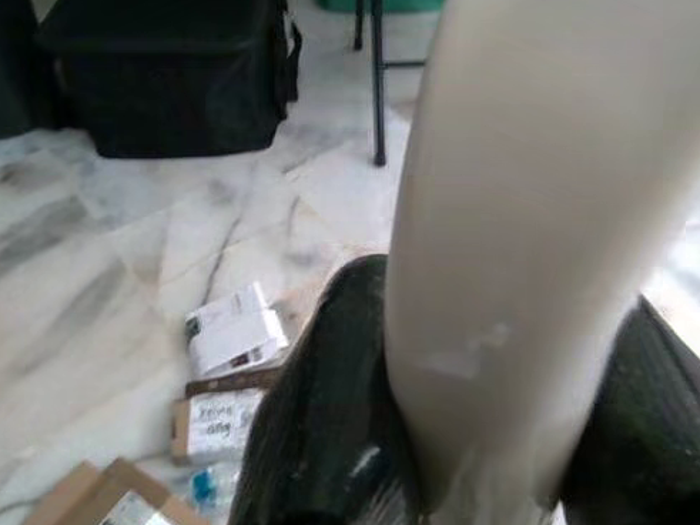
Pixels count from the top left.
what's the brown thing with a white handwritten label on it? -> it looks like a small cardboard box or package.
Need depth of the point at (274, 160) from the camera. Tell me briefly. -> 1118 millimeters from the camera.
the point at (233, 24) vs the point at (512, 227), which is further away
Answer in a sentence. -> That would be the point at (233, 24).
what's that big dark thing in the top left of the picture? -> it looks like a black boxy bag sitting on the floor.
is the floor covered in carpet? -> no, it looks like marble
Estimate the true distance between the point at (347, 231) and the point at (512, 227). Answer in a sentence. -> I'd say 933 millimeters.
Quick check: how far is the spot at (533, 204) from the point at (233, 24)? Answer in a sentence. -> I'd say 995 millimeters.
